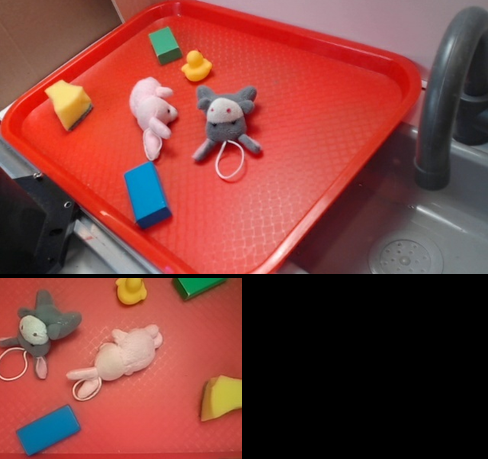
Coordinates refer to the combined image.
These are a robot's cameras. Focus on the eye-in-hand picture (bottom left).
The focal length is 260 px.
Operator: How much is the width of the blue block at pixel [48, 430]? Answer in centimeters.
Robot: 2.8
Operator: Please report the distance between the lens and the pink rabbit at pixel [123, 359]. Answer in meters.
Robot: 0.254
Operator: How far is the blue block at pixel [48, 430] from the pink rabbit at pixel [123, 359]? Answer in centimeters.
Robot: 10.2
